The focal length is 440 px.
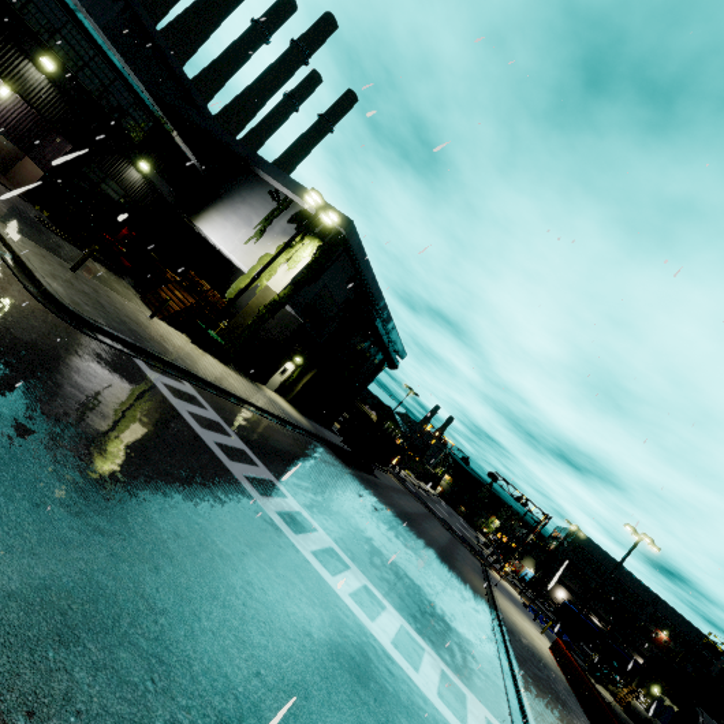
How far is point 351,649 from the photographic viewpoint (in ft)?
26.8

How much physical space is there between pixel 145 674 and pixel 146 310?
19.7 metres

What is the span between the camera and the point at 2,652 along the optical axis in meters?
3.60

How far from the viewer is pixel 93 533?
563 cm

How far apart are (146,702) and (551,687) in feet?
65.8

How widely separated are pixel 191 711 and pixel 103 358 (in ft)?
30.7

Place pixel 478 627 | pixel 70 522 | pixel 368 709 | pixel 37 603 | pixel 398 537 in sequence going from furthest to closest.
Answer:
pixel 398 537, pixel 478 627, pixel 368 709, pixel 70 522, pixel 37 603

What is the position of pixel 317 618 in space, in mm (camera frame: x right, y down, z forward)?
(-848, 4912, 8225)

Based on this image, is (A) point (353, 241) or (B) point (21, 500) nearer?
(B) point (21, 500)

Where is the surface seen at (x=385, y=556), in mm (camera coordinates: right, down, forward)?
(929, 7524, 16605)

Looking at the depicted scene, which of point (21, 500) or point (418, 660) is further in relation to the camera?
point (418, 660)

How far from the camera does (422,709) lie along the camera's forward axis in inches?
326

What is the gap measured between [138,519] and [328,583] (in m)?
5.13

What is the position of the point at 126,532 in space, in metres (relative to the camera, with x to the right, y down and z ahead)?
(-3.32, 2.40, 6.14)

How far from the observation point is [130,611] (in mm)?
4978

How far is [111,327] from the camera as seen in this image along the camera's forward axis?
13.5m

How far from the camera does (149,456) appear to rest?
8.68 m

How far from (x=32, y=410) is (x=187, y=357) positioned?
1186 centimetres

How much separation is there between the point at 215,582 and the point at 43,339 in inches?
265

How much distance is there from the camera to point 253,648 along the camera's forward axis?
604 cm

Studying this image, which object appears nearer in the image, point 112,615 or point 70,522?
point 112,615

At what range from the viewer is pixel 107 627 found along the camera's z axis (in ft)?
15.0

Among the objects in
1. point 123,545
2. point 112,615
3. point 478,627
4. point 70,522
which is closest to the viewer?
point 112,615
